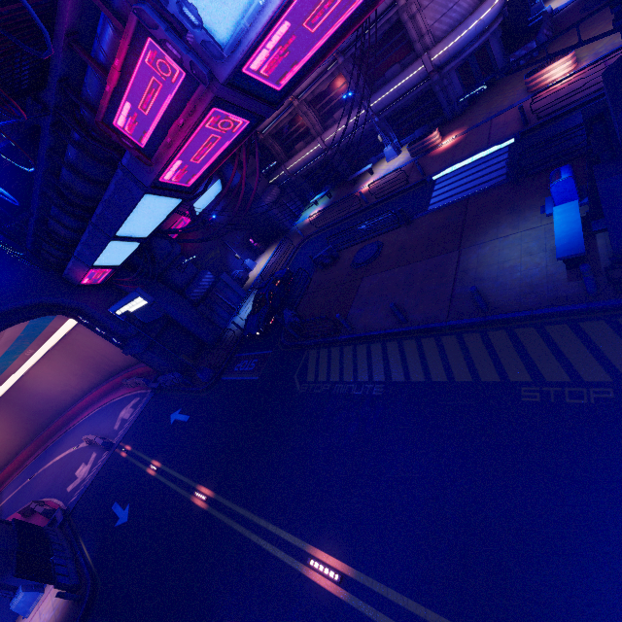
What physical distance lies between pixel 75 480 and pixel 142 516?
1462 centimetres

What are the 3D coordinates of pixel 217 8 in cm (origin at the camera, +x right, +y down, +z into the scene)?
(-160, -517, 531)

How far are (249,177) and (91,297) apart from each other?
17.5 meters

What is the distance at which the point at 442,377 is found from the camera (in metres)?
9.77

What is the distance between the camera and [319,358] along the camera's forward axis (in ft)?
48.0

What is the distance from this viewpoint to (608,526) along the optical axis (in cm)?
564

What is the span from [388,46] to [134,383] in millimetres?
35170

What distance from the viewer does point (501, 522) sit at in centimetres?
662

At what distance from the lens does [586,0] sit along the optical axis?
21.2 metres

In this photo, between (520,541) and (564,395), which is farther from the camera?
(564,395)

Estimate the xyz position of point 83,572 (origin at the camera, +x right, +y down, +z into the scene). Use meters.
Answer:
(-11.20, 12.87, 15.28)

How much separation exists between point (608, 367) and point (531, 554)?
4.44 m

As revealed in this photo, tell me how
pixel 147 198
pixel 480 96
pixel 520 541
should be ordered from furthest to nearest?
pixel 480 96 → pixel 147 198 → pixel 520 541

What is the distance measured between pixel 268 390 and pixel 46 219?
14.6m

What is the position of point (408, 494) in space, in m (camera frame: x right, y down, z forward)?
(2.57, 4.82, 8.18)

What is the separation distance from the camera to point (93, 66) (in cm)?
741

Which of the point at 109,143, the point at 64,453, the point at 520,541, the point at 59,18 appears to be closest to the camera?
the point at 520,541

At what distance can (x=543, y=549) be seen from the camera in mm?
5973

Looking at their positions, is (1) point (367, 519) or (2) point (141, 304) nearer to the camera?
(1) point (367, 519)

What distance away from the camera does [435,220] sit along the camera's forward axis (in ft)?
50.9

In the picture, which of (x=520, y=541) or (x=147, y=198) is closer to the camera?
(x=520, y=541)

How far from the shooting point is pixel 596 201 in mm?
9148

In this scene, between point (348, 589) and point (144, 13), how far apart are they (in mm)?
13007
